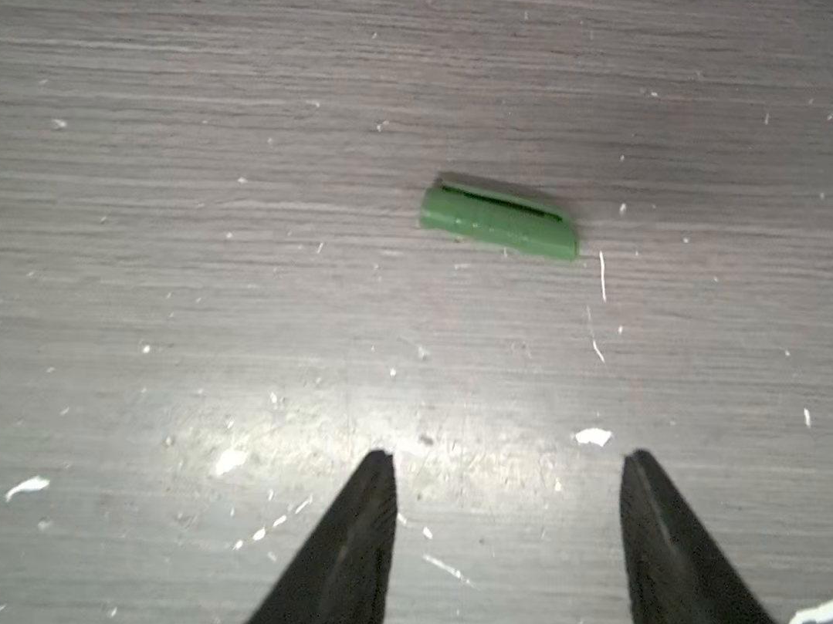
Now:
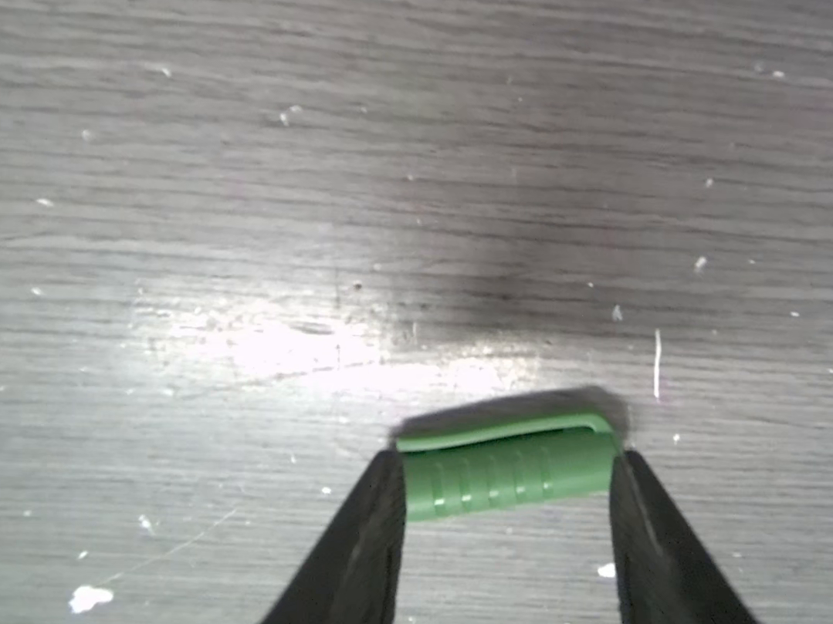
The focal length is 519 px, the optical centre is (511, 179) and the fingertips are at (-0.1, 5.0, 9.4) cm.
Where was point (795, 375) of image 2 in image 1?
[692, 282]
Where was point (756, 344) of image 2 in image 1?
[664, 261]
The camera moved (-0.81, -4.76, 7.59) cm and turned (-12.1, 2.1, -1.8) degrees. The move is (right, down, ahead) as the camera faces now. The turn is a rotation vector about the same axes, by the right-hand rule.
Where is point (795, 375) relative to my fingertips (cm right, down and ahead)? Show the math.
Same point in image 1: (692, 282)
Lens distortion: small
With the camera's turn undone = (692, 282) rotated by (12.1, -2.1, 1.8) degrees = (666, 176)
Disparity in y = 176 - 375 = -199 px
Pixels from centre = 176 - 179 = -3 px
Depth = (focal length × move down - pixels from centre × move ahead) / disparity = (519 × (-4.76) - (-3) × 7.59) / (-199) = (-2470.44 - (-22.77)) / (-199) = -2447.67 / (-199) = 12.3 cm
Right of the camera ≈ 6.8 cm
Down from the camera ≈ 4.4 cm
Offset = (right, down, depth) - fingertips = (6.8, 4.4, 12.3) - (-0.1, 5.0, 9.4) = (6.9, -0.6, 2.9) cm
Between the fingers? no
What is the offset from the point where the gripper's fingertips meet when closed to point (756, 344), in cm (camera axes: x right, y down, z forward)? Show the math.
Same point in image 1: (664, 261)
Lens distortion: small
With the camera's turn undone = (664, 261) rotated by (12.1, -2.1, 1.8) degrees = (641, 155)
Disparity in y = 155 - 344 = -189 px
Pixels from centre = 155 - 179 = -24 px
Depth = (focal length × move down - pixels from centre × move ahead) / disparity = (519 × (-4.76) - (-24) × 7.59) / (-189) = (-2470.44 - (-182.16)) / (-189) = -2288.28 / (-189) = 12.1 cm
Right of the camera ≈ 5.7 cm
Down from the camera ≈ 3.6 cm
Offset = (right, down, depth) - fingertips = (5.7, 3.6, 12.1) - (-0.1, 5.0, 9.4) = (5.8, -1.4, 2.7) cm
Between the fingers? no
